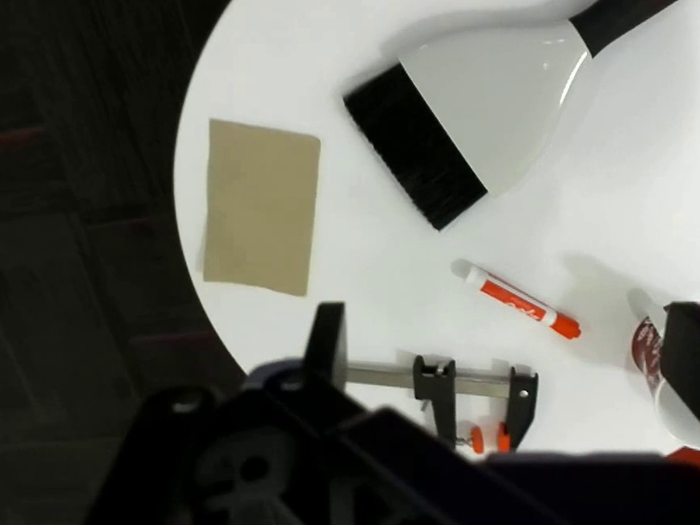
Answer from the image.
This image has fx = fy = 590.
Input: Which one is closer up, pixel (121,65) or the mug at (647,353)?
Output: The mug at (647,353).
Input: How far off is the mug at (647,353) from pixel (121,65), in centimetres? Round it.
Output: 111cm.
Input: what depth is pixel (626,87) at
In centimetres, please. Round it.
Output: 46cm.
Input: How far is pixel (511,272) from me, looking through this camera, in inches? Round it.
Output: 21in.
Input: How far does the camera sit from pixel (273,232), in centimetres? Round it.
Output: 56cm.
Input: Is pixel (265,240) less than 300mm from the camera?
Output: No.
